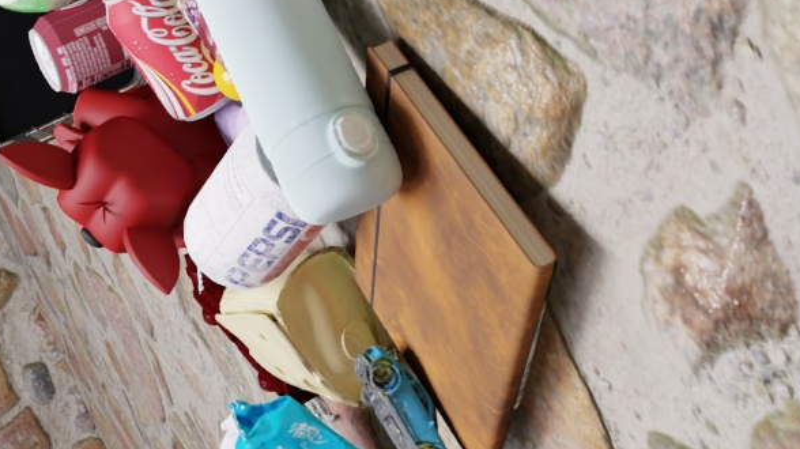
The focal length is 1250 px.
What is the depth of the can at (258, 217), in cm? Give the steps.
Edges: (214, 169), (285, 270)
Physical span ≈ 8.0 cm
Apparent span = √((285 − 214)² + (270 − 169)²) = 123 px
Depth = focal length × physical span / apparent span = 1250 × 8.0 / 123 = 81.3 cm
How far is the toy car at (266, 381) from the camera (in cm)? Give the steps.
Edges: (186, 262), (305, 402)
Physical span ≈ 15.4 cm
Apparent span = √((305 − 186)² + (402 − 262)²) = 184 px
Depth = focal length × physical span / apparent span = 1250 × 15.4 / 184 = 104.6 cm
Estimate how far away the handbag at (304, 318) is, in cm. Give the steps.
Edges: (291, 265), (362, 405)
Physical span ≈ 11.3 cm
Apparent span = √((362 − 291)² + (405 − 265)²) = 157 px
Depth = focal length × physical span / apparent span = 1250 × 11.3 / 157 = 90.0 cm
